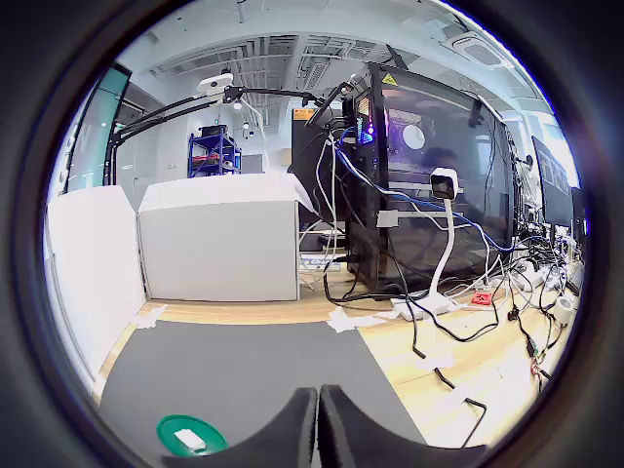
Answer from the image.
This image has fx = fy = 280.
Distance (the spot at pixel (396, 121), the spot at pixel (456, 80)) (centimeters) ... 457.0
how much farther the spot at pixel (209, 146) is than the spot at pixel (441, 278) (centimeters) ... 324.5
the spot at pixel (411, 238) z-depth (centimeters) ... 51.1
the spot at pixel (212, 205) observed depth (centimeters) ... 45.7
